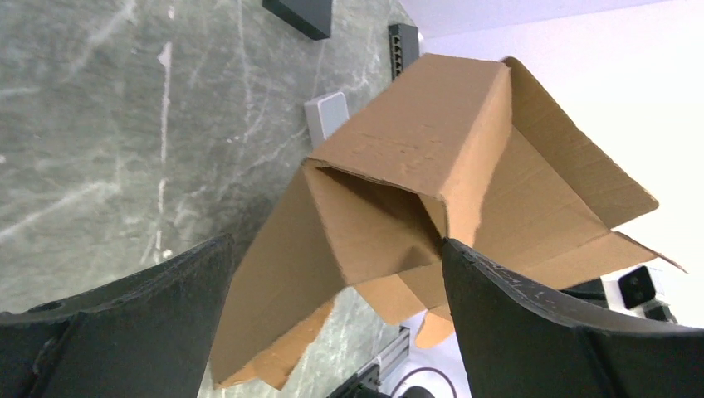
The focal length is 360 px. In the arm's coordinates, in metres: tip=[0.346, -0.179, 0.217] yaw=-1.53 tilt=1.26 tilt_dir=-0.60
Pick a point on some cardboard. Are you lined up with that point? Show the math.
Cardboard: pixel (462, 161)
Where the gripper would land, going straight down: (82, 221)
Gap right in the image ≈ 0.053 m
Gap up in the image ≈ 0.037 m
Image right, in the arm's axes = (cos(yaw), sin(yaw)) = (cos(-1.53), sin(-1.53)) = (0.041, -0.999)
Image up, in the arm's axes = (-sin(yaw), cos(yaw)) = (0.999, 0.041)
Move = gap right · image right + gap up · image up = 0.053 · (0.041, -0.999) + 0.037 · (0.999, 0.041) = (0.039, -0.051) m
Goal = tip + move = (0.346, -0.179) + (0.039, -0.051) = (0.385, -0.230) m
Length of the move = √(0.039² + (-0.051)²) = 0.064 m
Lined up (within 0.02 m)? 0.064 ≥ 0.02, so no
